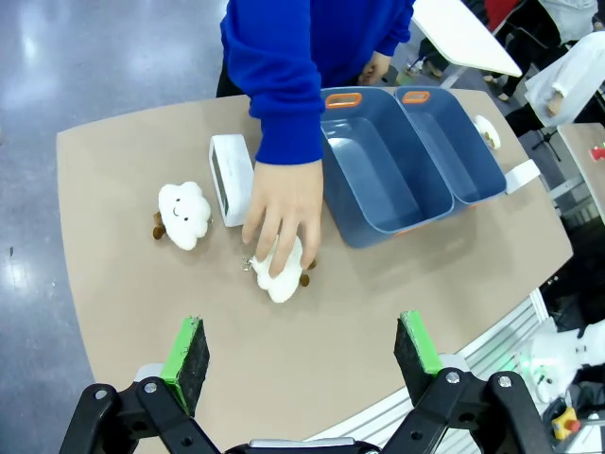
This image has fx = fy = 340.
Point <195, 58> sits 1.77 meters from the camera.
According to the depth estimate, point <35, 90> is 1.36 meters from the camera.
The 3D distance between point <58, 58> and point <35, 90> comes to 0.28 meters.
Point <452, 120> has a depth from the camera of 0.73 meters.
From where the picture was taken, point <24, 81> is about 1.35 meters away.
